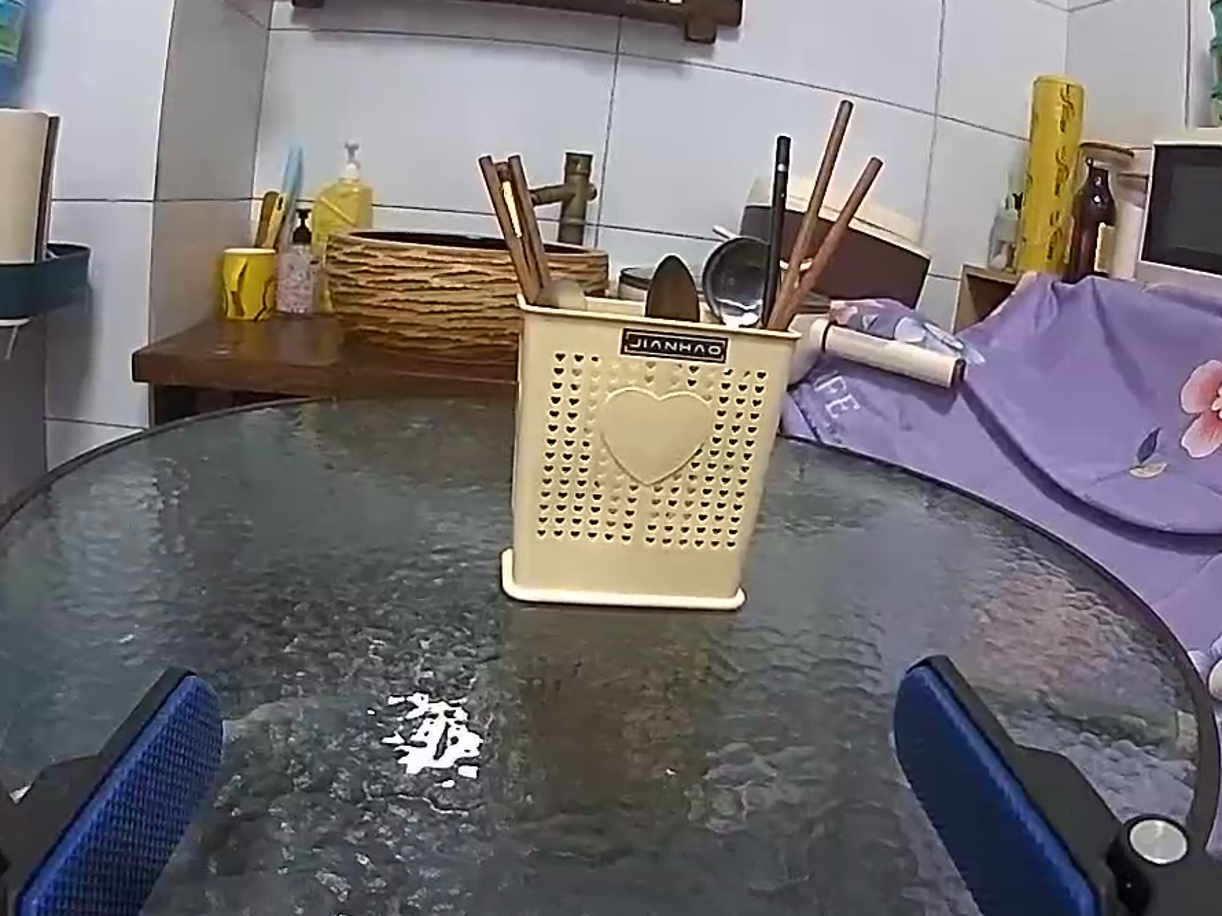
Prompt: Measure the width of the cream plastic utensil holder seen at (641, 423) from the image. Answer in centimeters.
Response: 13.2

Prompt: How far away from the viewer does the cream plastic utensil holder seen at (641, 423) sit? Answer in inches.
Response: 16.4

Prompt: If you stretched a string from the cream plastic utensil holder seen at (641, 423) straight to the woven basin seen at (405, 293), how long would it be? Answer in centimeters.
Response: 62.8

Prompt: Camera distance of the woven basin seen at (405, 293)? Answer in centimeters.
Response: 98.3

